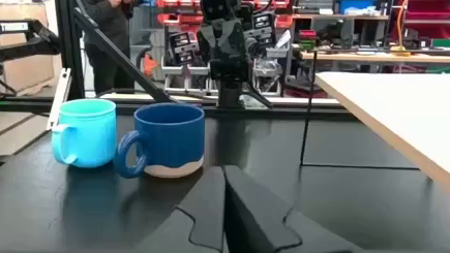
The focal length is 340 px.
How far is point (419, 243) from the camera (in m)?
0.354
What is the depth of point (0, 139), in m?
2.906
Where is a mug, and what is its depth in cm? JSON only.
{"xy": [168, 134], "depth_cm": 46.2}
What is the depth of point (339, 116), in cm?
74.3
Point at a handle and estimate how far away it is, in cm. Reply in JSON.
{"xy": [136, 136], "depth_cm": 45.3}
